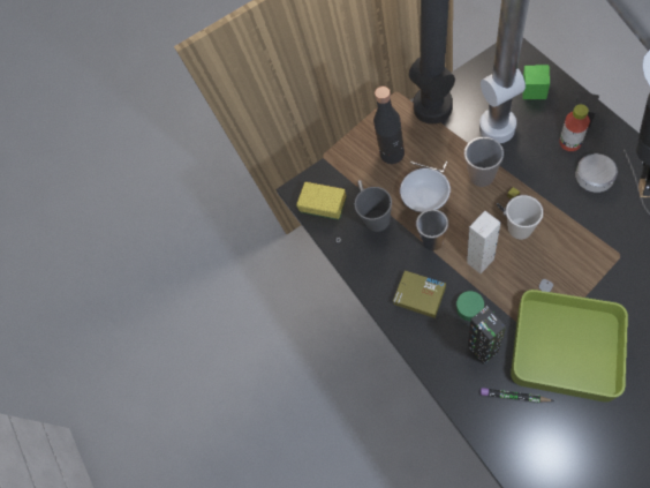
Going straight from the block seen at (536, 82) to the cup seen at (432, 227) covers 0.44 meters.
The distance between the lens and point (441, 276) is 1.24 meters.
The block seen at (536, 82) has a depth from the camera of 1.33 meters.
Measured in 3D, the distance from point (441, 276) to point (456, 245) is 0.08 meters.
